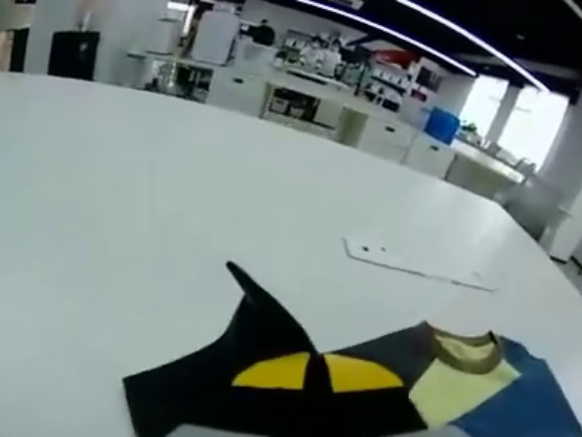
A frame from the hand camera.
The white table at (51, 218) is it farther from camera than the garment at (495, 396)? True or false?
True.

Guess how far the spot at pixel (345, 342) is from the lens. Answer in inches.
11.3 in.

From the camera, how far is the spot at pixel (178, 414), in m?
0.167 m.

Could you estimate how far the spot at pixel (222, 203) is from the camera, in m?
0.452 m.

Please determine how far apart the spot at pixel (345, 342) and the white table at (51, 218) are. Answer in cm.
37.6 cm.

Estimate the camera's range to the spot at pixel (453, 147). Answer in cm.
231.0 cm.

